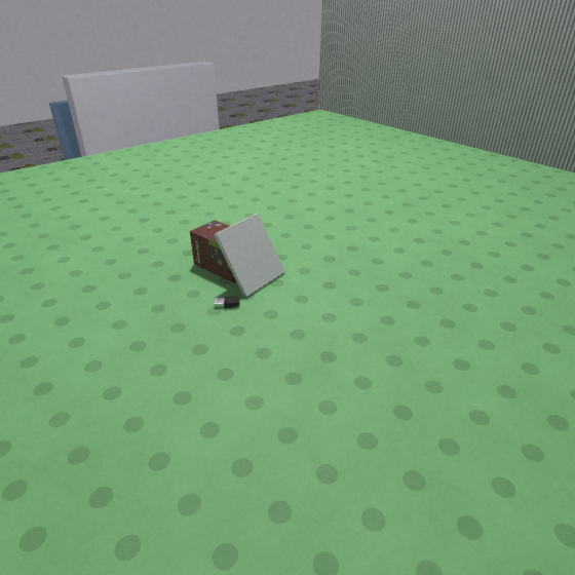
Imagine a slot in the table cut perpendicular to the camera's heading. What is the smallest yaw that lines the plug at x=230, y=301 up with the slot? 3 degrees
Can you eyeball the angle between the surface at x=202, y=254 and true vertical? 0 degrees
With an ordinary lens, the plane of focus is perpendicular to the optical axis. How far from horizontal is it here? 56 degrees
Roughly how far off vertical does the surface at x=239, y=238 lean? 32 degrees
